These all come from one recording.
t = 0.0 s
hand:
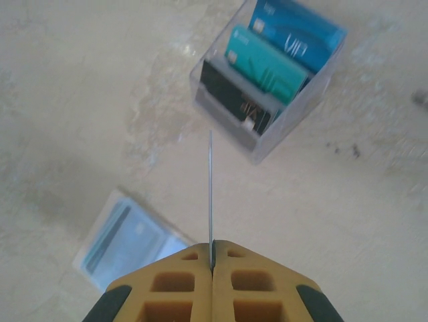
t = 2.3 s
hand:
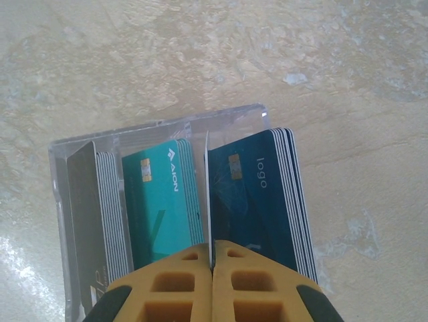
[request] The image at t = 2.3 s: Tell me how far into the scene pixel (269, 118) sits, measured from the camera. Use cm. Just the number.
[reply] 17.6
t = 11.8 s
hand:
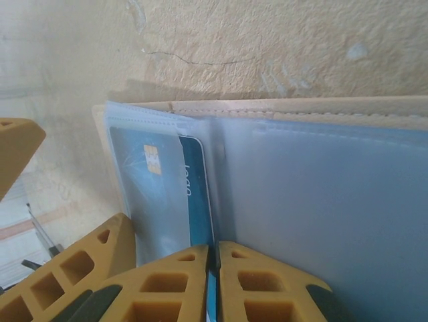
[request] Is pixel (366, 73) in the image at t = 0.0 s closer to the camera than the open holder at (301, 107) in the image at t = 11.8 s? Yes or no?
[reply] No.
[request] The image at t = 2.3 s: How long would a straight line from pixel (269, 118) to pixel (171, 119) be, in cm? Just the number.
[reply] 6.5
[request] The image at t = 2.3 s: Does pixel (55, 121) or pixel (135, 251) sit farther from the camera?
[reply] pixel (55, 121)
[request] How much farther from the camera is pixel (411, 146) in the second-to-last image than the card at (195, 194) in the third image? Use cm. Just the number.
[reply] 9.1
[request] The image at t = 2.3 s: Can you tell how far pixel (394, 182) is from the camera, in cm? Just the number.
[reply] 17.6
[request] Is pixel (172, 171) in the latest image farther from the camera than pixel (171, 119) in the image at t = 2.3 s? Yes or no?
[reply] No.
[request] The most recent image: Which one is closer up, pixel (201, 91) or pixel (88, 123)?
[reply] pixel (201, 91)
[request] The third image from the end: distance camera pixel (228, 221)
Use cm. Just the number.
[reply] 26.8
